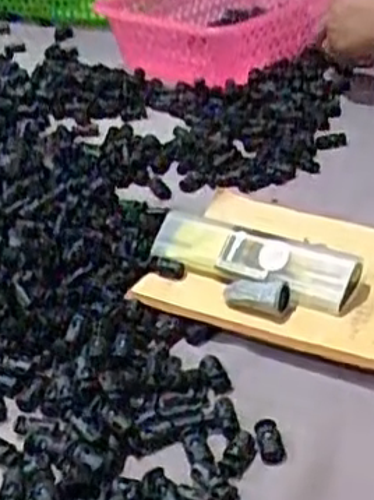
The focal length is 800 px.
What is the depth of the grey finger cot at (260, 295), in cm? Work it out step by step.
Edges: (223, 296), (290, 297)
Physical size ≈ 4.6 cm
Apparent size = sqrt((290 - 223)^2 + (297 - 296)^2) = 67 px
Distance from the camera = focal length * physical size / apparent size = 800 * 4.6 / 67 = 54.9 cm
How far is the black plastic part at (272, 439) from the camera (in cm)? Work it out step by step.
Edges: (262, 419), (276, 465)
Physical size ≈ 2.8 cm
Apparent size = sqrt((276 - 262)^2 + (465 - 419)^2) = 48 px
Distance from the camera = focal length * physical size / apparent size = 800 * 2.8 / 48 = 46.7 cm
